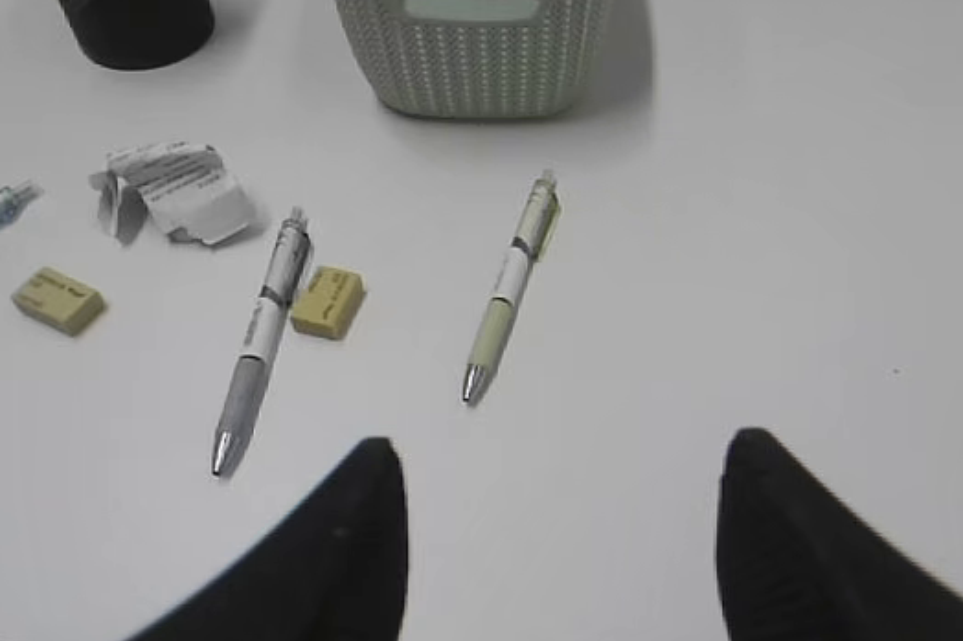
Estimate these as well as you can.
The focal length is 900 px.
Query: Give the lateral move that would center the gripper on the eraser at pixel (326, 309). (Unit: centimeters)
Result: Left: 10.4 centimeters.
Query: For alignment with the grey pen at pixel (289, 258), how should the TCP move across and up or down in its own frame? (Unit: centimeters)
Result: Left: 12.6 centimeters; down: 7.7 centimeters.
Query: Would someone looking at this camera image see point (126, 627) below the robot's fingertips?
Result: Yes.
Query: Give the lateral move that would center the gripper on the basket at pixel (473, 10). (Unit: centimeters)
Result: Left: 4.1 centimeters.
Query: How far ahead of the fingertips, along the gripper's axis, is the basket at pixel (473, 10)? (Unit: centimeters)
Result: 38.8 centimeters.
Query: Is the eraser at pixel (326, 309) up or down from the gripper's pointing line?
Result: Down.
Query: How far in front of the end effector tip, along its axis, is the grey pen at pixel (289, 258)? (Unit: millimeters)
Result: 302 millimeters.
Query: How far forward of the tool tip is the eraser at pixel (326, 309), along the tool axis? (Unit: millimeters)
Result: 272 millimeters.
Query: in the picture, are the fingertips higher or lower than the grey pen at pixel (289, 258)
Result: Lower.
